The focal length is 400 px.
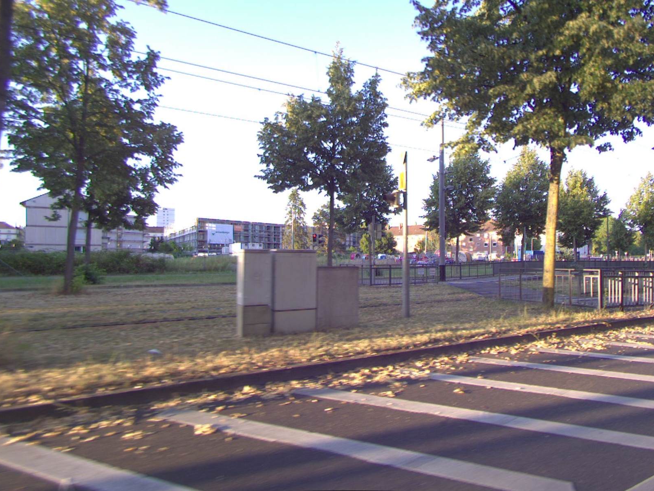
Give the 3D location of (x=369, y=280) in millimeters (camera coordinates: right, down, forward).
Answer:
(1860, 1461, 17401)

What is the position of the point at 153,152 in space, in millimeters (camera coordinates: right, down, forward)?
(-6175, -3183, 14872)

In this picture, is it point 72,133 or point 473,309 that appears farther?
point 72,133

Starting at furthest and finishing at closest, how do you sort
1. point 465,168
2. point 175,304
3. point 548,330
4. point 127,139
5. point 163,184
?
point 465,168
point 163,184
point 127,139
point 175,304
point 548,330

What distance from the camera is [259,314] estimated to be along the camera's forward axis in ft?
21.6

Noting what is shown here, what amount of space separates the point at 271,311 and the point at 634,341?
5991 millimetres

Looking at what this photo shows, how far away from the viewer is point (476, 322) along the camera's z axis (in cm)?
708

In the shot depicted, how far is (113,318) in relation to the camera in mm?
8160

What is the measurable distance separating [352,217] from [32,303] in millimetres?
23884

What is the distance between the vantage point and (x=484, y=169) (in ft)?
118

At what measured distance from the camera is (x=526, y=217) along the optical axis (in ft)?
138

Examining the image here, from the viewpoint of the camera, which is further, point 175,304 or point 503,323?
point 175,304

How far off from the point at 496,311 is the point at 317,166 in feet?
42.6

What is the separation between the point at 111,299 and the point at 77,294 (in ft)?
10.2

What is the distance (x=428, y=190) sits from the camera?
3956 centimetres

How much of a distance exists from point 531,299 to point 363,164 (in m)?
10.6

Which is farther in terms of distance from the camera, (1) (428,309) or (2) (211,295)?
(2) (211,295)

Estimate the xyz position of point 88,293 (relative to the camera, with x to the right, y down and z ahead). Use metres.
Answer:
(-7.89, 1.55, 13.87)

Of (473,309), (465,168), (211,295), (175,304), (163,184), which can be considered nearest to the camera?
(473,309)

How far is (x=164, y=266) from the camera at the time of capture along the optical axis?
37039 millimetres

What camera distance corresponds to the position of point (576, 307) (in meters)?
8.91

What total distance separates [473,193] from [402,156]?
30248mm

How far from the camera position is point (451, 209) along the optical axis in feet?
122
